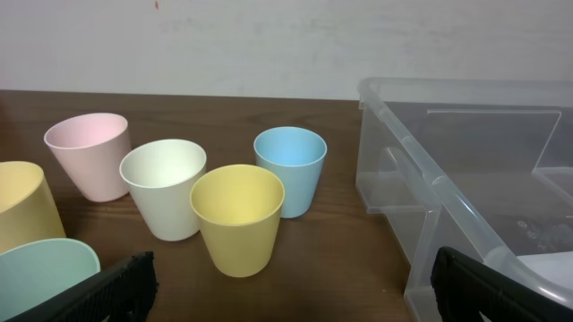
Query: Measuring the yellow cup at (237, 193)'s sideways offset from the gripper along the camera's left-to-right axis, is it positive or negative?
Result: Negative
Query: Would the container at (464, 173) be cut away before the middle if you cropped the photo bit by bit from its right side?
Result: Yes
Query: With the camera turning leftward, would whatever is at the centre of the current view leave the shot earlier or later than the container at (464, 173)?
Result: Later
